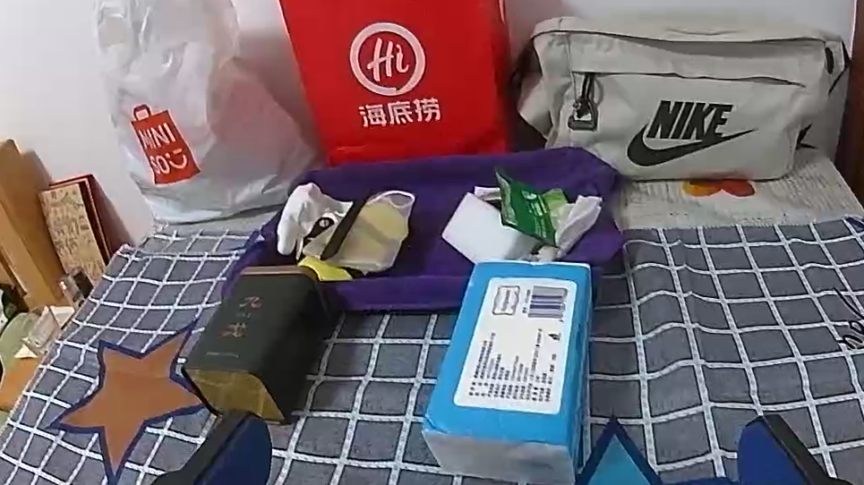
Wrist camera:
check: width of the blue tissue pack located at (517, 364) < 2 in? no
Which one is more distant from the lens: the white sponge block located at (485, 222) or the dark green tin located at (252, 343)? the white sponge block
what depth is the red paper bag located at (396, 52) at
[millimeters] around 552 mm
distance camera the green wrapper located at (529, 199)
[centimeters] around 52.7 cm
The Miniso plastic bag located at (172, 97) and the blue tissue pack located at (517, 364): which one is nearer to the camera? the blue tissue pack
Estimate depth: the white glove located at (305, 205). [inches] around 21.5 in
